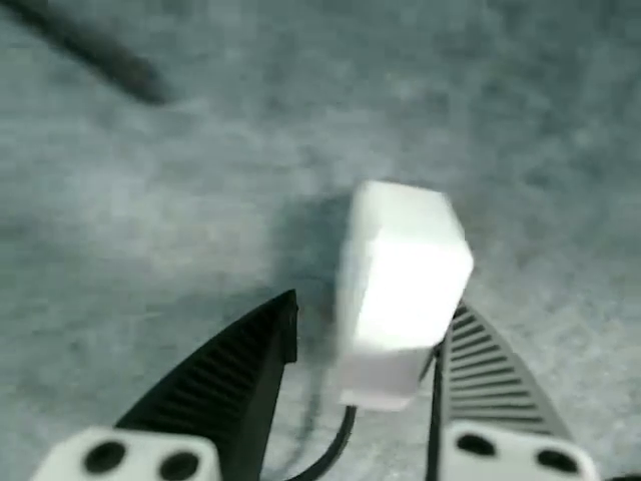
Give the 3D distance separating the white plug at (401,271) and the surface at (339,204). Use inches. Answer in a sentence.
The white plug at (401,271) and the surface at (339,204) sit about 1.0 in from each other.
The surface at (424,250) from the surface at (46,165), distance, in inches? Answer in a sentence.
The segment joining the surface at (424,250) and the surface at (46,165) has a length of 3.2 in.
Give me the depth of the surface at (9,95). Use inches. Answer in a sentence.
The z-distance from the camera to the surface at (9,95) is 3.6 in.
